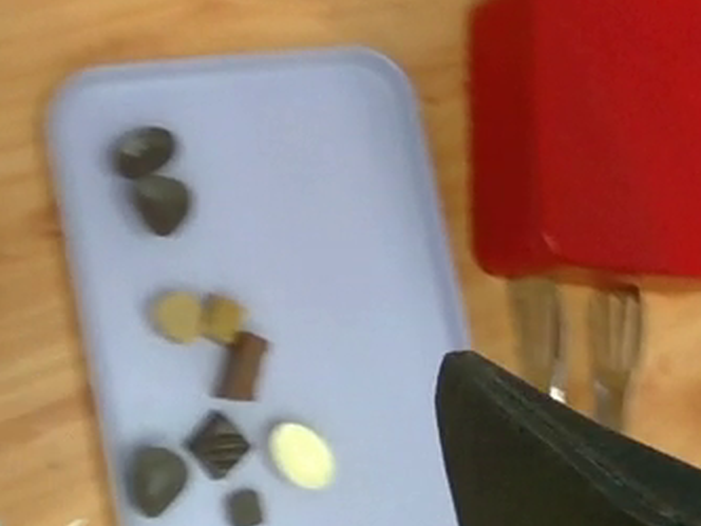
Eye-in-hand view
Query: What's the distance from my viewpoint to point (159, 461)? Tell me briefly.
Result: In this image, the depth of point (159, 461) is roughly 0.441 meters.
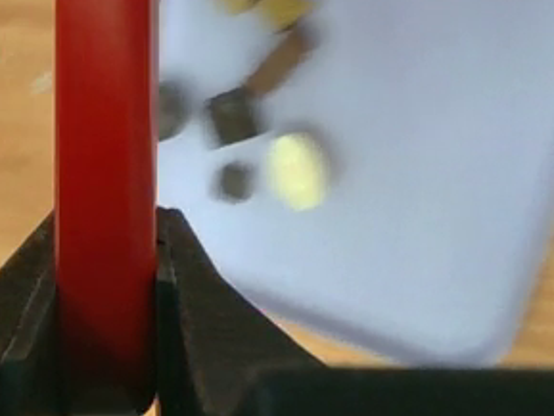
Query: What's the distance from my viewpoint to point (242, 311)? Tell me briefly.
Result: In this image, the depth of point (242, 311) is roughly 0.098 meters.
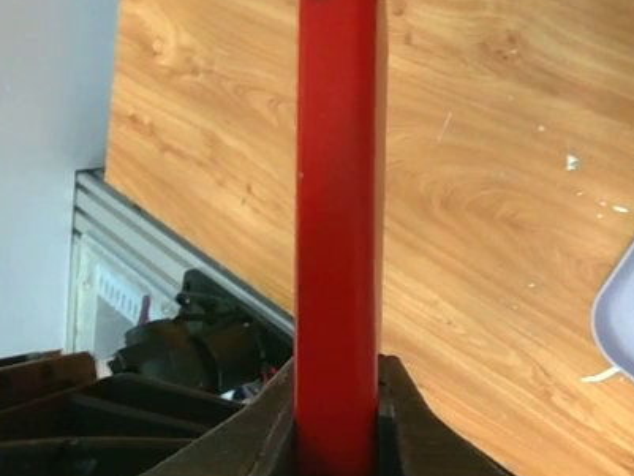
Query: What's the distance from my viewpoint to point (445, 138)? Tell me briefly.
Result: In this image, the depth of point (445, 138) is roughly 0.470 meters.
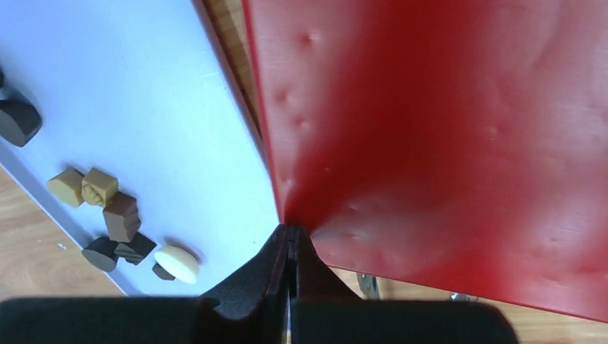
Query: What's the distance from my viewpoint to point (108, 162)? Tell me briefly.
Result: In this image, the depth of point (108, 162) is roughly 0.258 meters.
